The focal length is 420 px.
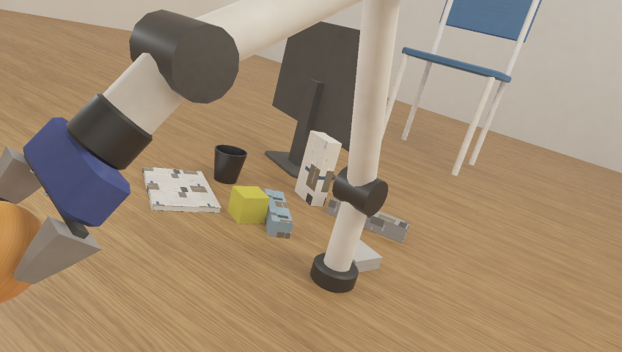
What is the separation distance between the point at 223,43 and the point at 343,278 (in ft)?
1.639

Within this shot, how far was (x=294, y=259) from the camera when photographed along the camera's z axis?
0.821m

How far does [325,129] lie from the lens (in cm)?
127.4

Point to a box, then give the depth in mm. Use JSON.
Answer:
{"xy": [278, 215], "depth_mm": 900}

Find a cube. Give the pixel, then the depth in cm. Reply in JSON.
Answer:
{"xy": [248, 204], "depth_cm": 89.0}

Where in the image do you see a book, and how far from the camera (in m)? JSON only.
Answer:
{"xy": [179, 191], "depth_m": 0.946}

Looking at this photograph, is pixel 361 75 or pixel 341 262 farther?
pixel 341 262

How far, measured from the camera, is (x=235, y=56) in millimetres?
364

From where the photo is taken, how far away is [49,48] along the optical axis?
2.177 metres

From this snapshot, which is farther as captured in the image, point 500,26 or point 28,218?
point 500,26

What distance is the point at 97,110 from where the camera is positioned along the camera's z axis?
13.09 inches

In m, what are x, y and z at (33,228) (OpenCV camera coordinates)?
(-0.221, 0.042, 0.338)

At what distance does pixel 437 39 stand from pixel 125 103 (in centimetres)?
209.5

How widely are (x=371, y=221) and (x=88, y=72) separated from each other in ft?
5.004

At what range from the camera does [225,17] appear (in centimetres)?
37.2

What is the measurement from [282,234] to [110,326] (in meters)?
0.402

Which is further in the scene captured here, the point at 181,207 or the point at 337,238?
the point at 181,207

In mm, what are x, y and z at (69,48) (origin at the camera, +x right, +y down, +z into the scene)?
(-1334, -706, 2343)

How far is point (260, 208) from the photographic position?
913mm

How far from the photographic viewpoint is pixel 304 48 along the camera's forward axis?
137.9 cm
